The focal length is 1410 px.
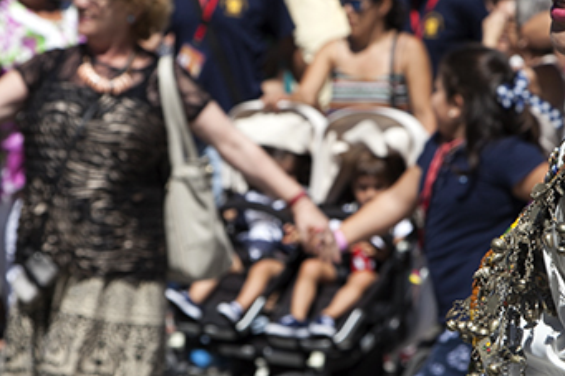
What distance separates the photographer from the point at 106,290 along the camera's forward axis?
193 inches

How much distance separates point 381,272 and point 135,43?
8.43 ft

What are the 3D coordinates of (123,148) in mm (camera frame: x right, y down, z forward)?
(-548, -137, 4884)

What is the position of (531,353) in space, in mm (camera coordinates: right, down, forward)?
(319, 213, 1789)

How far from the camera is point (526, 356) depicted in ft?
5.90

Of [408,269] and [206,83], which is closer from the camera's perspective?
[408,269]

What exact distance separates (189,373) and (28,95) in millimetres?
3292

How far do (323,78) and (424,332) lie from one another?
266 centimetres

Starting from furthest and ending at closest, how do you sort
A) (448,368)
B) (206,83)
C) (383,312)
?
(206,83), (383,312), (448,368)

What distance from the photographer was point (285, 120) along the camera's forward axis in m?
8.53

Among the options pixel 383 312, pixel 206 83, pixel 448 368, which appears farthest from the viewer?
pixel 206 83

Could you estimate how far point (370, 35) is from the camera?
8721 mm

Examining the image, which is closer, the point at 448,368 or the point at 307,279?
the point at 448,368

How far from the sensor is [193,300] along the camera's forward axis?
748 centimetres

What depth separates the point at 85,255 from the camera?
4869 millimetres

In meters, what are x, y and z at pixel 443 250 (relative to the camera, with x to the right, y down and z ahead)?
(0.54, 0.21, 4.69)

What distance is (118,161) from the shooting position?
192 inches

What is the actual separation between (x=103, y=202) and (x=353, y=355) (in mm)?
2653

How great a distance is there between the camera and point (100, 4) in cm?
496

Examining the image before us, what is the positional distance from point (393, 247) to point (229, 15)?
2.70 m

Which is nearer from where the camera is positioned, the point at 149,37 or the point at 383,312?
the point at 149,37

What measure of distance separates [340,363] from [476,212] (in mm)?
2748

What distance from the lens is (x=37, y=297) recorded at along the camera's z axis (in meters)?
4.93
